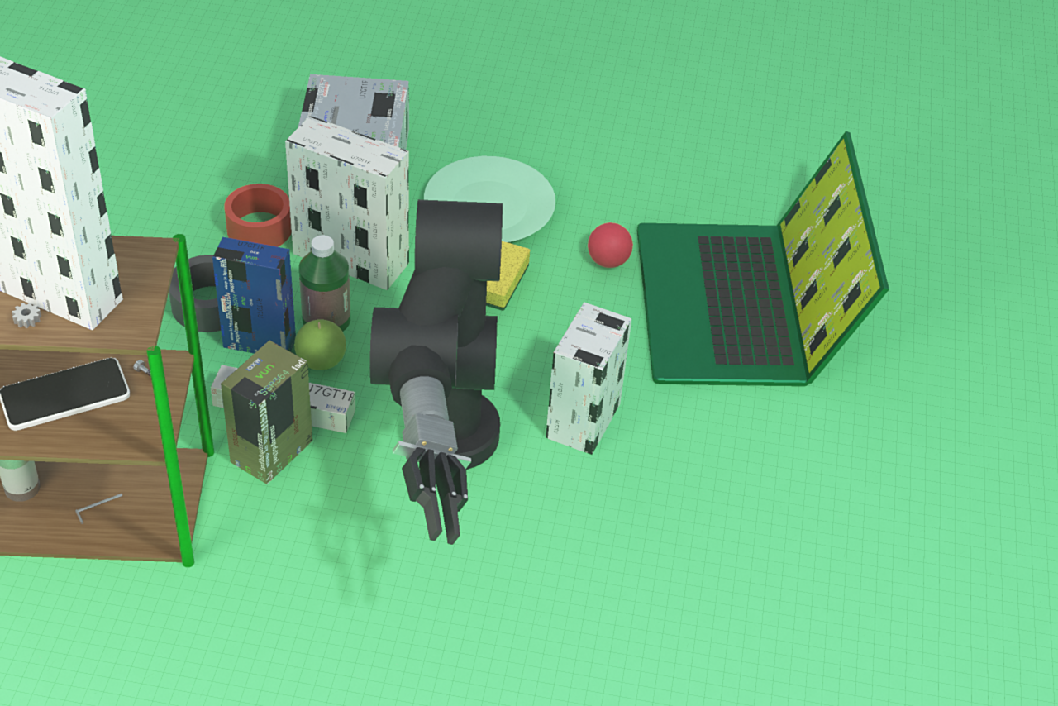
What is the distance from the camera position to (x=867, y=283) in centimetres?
222.7

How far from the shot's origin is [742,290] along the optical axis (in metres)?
2.432

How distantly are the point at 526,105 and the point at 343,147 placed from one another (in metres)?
0.512

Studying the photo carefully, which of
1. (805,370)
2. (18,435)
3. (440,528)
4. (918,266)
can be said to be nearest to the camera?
(440,528)

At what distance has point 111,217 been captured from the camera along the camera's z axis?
248.9 cm

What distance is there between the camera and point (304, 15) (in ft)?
9.392

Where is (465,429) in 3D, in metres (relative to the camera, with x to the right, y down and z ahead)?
(-0.082, 0.100, 2.166)

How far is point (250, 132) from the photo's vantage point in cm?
264.0

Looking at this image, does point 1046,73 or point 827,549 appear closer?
point 827,549

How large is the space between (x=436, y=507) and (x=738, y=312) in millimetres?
729

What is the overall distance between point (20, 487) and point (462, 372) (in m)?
0.574

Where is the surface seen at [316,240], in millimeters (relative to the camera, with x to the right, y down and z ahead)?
(-288, -153, 2261)

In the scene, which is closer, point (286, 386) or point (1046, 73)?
point (286, 386)

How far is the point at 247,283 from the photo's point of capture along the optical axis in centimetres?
221.3

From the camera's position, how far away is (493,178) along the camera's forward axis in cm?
258.5

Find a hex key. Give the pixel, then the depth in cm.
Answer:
(93, 505), 210.5 cm

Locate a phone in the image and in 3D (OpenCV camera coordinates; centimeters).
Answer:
(64, 393), at (-55.2, 4.9, 197.5)

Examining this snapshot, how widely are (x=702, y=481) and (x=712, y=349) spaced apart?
0.233 meters

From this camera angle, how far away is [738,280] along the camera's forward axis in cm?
244.4
